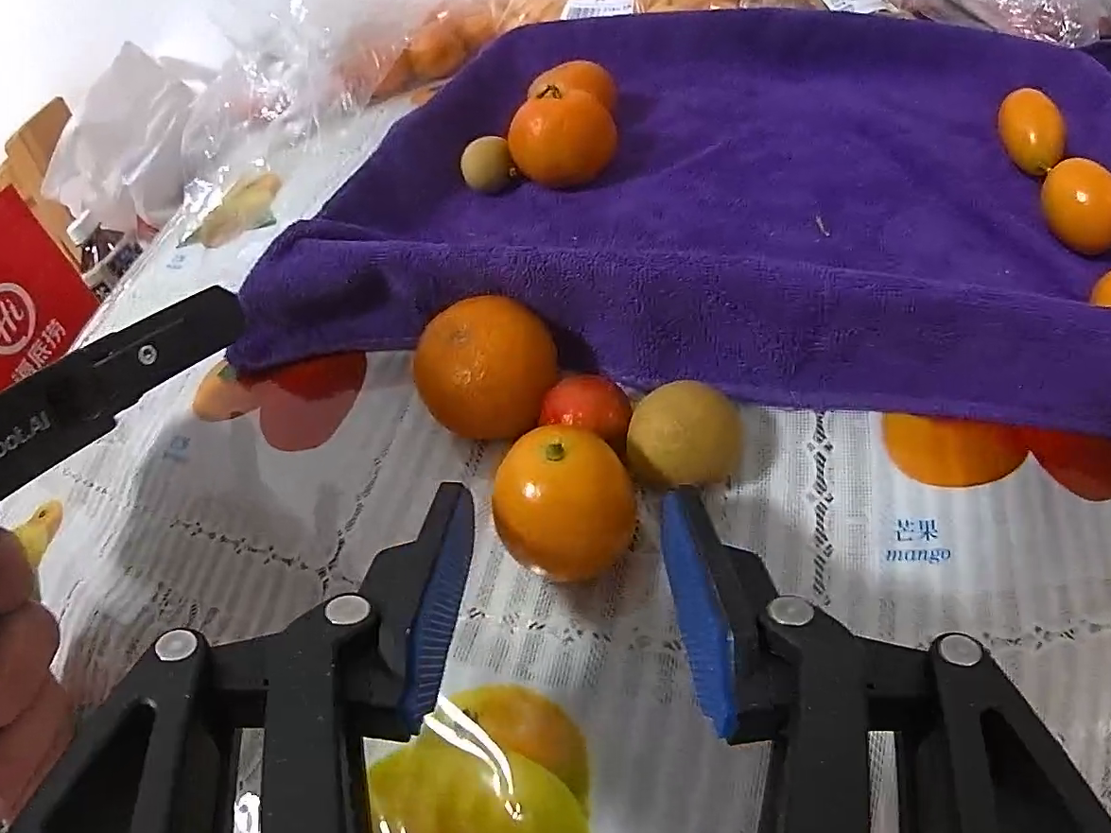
Query: Judging by the image, how wide do you think the small orange is? Roughly is fine. Tell me briefly.
Result: About 3 cm, judging by the image.
Query: In this image, which is closer: the purple towel or the small orange? Answer in a sentence.
Result: It looks like the small orange is nearer.
Query: Between the small red fruit at (587, 403) and the small yellow-green fruit at (487, 164), how far is it? Roughly is fine. Tell me briefly.
Result: Looks like 13 cm.
